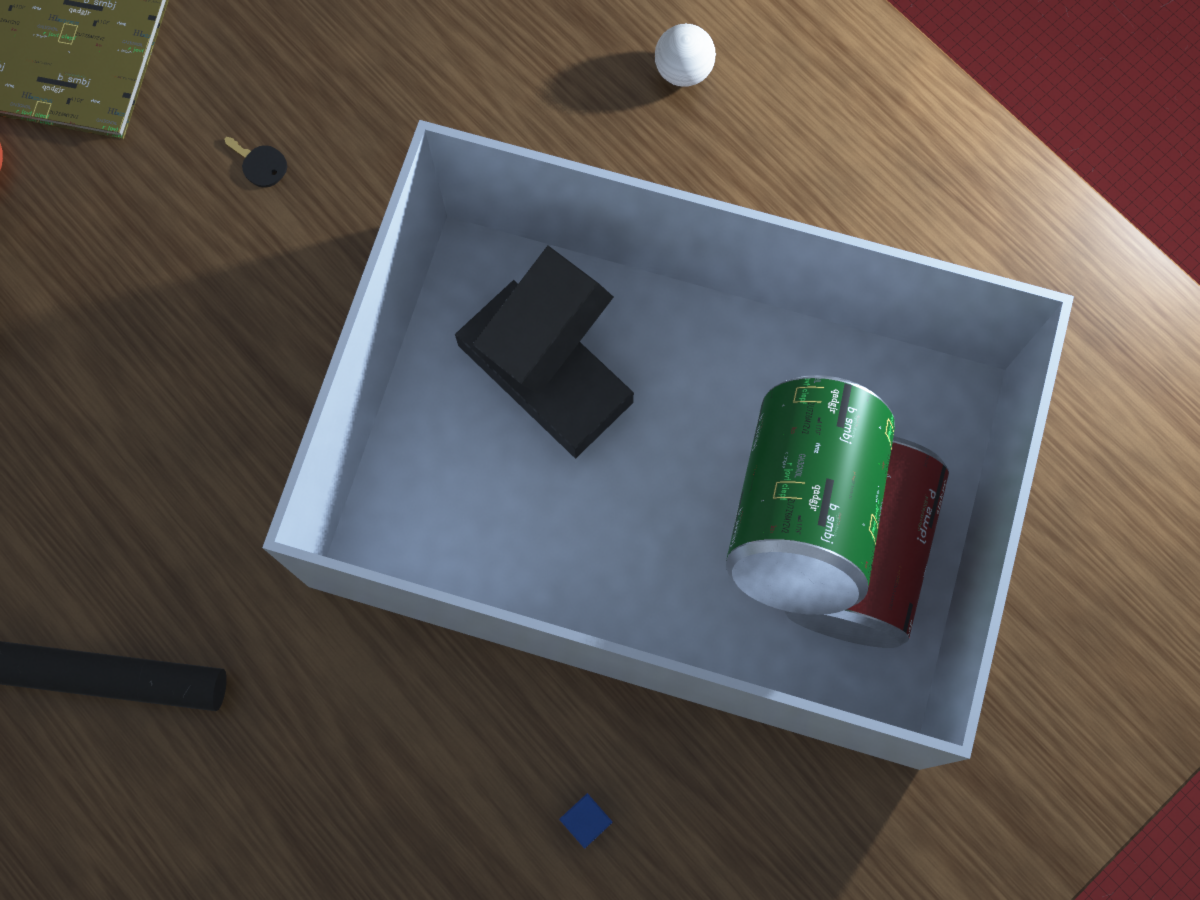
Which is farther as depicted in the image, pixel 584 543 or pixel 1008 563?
pixel 584 543

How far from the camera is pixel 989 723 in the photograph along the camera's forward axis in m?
0.84

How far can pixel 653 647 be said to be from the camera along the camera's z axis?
0.85 meters

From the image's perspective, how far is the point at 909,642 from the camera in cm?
84.7

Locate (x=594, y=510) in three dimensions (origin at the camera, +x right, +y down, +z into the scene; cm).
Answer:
(-0.3, 3.7, 86.9)

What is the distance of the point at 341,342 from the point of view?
2.541 ft

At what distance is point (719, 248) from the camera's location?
84.5cm

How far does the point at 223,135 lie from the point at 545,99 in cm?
21.5

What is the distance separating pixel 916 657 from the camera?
844 millimetres

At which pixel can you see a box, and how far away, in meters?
(543,320), 0.831 meters

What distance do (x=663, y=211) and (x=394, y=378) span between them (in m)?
0.20

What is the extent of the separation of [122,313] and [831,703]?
1.665ft

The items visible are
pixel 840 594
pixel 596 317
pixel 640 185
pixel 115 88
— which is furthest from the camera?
pixel 115 88

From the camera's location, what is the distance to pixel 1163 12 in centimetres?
200.4

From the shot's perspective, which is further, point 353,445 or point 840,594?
point 353,445

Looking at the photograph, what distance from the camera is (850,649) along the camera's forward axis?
0.85 m

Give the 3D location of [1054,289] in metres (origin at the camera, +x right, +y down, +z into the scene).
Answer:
(0.292, -0.103, 0.909)

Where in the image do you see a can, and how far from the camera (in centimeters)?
(812, 496), 71.6 centimeters

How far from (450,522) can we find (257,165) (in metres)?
0.28
